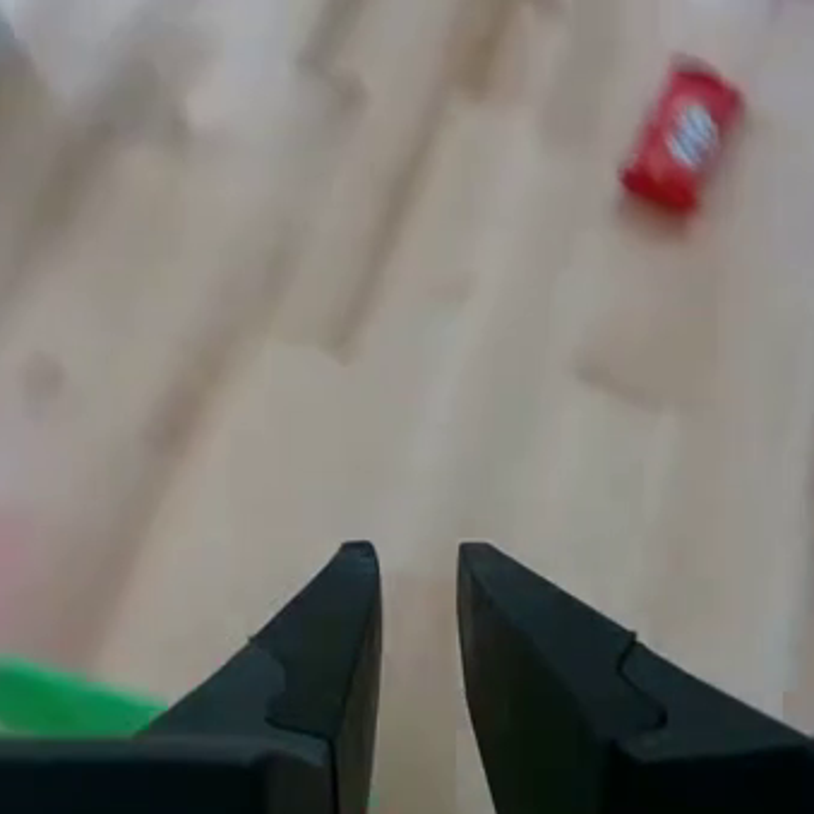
From the image, the width of the red-wrapped candy bar @ (695, 111) is estimated at 0.033 m.
From the look of it, the small green basket @ (30, 699) is 0.220 m from the camera.
A string stretched from the small green basket @ (30, 699) to the red-wrapped candy bar @ (695, 111) would measure 0.350 m.
